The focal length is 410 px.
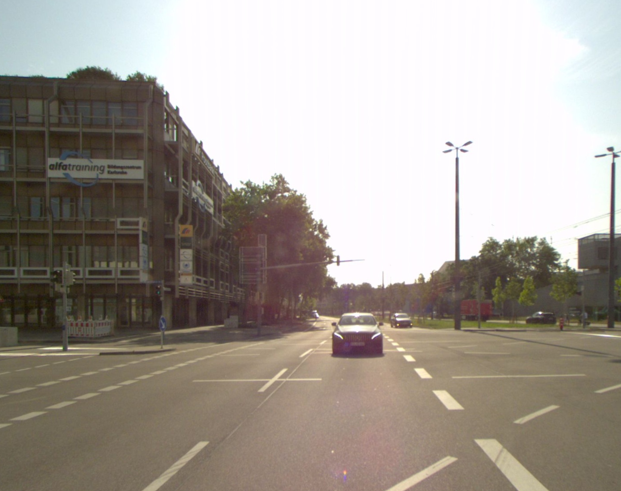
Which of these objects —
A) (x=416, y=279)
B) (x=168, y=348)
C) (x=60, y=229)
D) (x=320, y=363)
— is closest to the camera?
(x=320, y=363)

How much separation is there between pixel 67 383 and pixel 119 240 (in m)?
28.0

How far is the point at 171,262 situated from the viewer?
38646 millimetres

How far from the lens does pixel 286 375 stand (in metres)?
10.4

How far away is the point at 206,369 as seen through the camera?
38.4 feet

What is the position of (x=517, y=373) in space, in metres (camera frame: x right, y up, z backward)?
(5.24, -3.18, -9.40)

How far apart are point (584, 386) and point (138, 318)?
4174cm

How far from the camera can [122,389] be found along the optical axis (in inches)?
353

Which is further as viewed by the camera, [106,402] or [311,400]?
[106,402]

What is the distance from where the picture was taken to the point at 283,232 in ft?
135

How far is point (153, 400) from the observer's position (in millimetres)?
7772

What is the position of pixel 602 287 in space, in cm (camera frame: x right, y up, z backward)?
(4412, -620, -5720)

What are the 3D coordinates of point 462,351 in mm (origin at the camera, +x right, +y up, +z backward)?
(5735, -3937, -14337)

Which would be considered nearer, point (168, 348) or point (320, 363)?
point (320, 363)

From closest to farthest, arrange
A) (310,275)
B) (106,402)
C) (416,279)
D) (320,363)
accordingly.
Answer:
1. (106,402)
2. (320,363)
3. (416,279)
4. (310,275)

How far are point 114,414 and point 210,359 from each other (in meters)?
7.08

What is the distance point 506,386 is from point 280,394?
482 centimetres

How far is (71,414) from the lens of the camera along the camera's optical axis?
23.0 ft

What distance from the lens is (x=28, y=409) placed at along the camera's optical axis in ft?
24.5

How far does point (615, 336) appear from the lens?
19.6 m

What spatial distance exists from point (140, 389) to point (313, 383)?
3817 millimetres

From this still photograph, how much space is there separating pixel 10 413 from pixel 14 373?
5.44 m

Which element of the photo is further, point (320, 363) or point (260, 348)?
point (260, 348)
